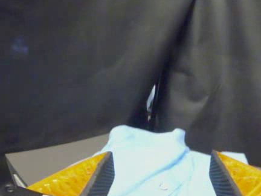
how far away is the point at x=249, y=41 from the camera in this shot
437 millimeters, roughly.
Does the camera see the point at x=17, y=60 from a shorter distance than the point at x=110, y=50? Yes or no?
yes
I'd like the distance from the camera to the point at x=85, y=110.
I'd say 385 millimeters.
Estimate the true distance between the point at x=249, y=41 and the point at x=110, y=50.
roughly 366 millimeters
Quick one: depth of the point at x=60, y=184?
That's 101 millimeters.
Determine whether the point at x=128, y=79 is located at a distance greater than 600 millimeters from the camera. Yes or no?
no
From where this photo was taken, how far away is the point at x=161, y=26?
Maybe 429 millimeters.
